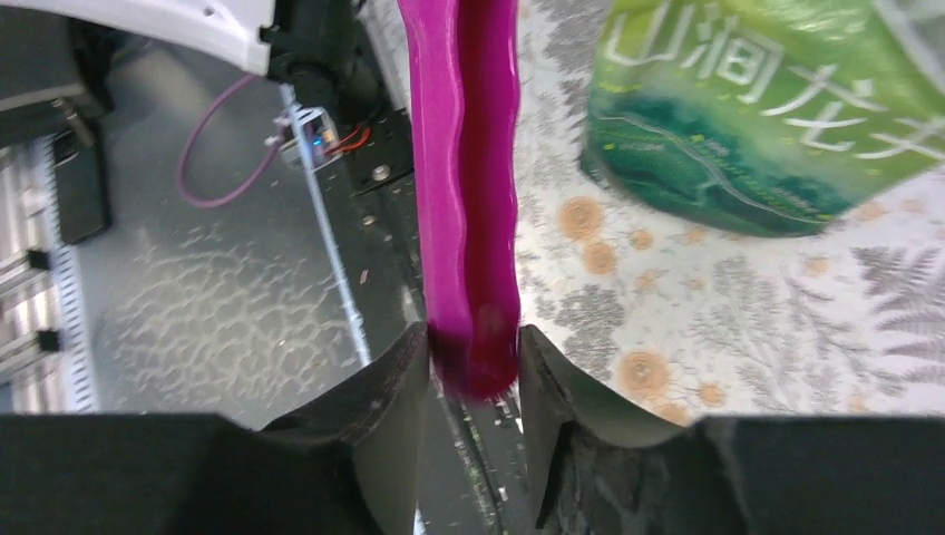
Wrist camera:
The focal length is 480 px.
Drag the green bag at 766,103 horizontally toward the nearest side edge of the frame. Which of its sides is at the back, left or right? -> Left
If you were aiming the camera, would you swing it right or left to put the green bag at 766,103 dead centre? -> Right
